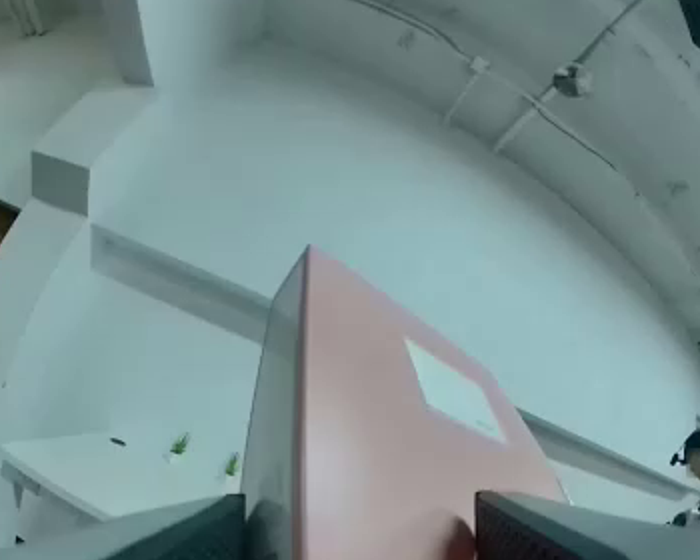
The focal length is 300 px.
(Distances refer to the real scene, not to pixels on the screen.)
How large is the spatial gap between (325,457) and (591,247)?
8.751 ft

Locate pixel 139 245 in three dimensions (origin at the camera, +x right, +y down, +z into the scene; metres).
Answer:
(-0.890, -0.182, 1.177)

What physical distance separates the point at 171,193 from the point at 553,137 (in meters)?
2.205

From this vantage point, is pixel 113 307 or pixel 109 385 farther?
pixel 113 307

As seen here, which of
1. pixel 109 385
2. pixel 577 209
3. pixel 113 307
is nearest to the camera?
pixel 109 385

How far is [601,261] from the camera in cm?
194.8

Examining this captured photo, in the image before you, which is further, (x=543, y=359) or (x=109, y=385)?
(x=543, y=359)

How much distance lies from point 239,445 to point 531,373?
1466 mm

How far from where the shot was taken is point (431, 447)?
9.2cm

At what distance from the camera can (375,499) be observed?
0.065 m

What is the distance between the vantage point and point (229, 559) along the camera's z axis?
0.055 m

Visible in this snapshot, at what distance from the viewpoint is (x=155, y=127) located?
4.430 ft

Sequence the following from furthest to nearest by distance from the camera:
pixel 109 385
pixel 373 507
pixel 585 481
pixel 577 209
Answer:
pixel 577 209 > pixel 585 481 > pixel 109 385 > pixel 373 507

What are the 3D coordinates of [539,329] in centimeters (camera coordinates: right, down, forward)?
(106.1, 23.7, 150.3)

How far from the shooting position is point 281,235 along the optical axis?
4.327ft

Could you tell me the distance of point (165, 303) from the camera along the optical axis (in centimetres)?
124.6

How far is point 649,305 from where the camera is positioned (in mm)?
2004

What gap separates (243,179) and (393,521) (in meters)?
1.526

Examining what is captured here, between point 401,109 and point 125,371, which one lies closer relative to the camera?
point 125,371

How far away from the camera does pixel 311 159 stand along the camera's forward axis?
154.2 cm

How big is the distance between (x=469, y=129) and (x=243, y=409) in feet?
7.192

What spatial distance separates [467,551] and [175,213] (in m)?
1.473

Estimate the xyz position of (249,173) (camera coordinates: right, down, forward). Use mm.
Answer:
(-472, -515, 1418)
